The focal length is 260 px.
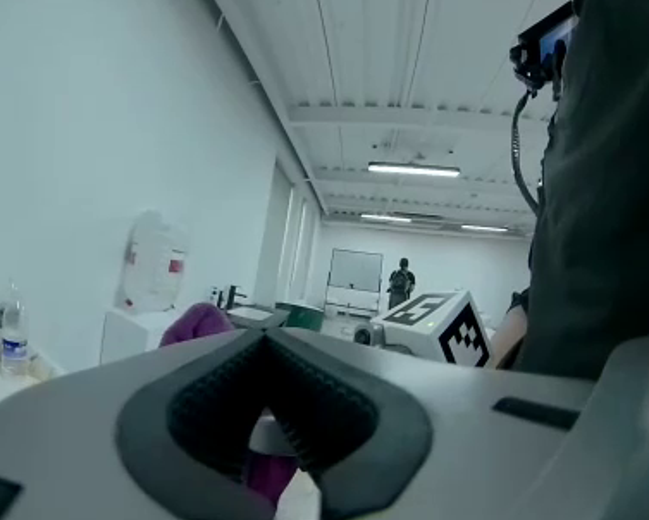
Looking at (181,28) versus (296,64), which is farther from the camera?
(296,64)

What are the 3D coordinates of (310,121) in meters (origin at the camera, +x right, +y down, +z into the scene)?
(-0.106, -1.535, 2.632)

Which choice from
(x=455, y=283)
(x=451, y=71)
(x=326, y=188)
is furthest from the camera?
(x=455, y=283)

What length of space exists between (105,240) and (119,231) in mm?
84

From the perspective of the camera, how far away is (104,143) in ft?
2.45

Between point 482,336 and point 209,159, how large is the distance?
5.877 feet

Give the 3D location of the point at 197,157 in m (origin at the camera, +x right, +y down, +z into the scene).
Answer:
(-0.800, -0.642, 1.419)

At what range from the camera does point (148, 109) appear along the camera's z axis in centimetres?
93.3

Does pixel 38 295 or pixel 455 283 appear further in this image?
pixel 455 283

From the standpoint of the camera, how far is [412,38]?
1.58 metres

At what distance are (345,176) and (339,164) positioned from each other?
22.1 centimetres

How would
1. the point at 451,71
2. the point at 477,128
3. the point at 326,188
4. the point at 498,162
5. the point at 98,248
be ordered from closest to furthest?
1. the point at 98,248
2. the point at 451,71
3. the point at 477,128
4. the point at 498,162
5. the point at 326,188

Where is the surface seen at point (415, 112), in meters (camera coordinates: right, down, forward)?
(1.034, -1.500, 2.482)

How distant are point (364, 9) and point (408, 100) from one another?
3.945 feet

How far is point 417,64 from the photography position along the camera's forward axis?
6.122 ft

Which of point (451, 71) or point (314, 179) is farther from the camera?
point (314, 179)

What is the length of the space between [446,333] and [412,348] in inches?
1.17

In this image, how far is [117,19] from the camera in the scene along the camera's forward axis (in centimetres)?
57.6

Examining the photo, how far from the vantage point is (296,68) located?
6.563 ft

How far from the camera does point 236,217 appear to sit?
2129mm

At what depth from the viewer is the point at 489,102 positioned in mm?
2233

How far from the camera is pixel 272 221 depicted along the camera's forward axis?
133.09 inches

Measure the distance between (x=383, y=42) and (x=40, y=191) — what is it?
7.891 ft
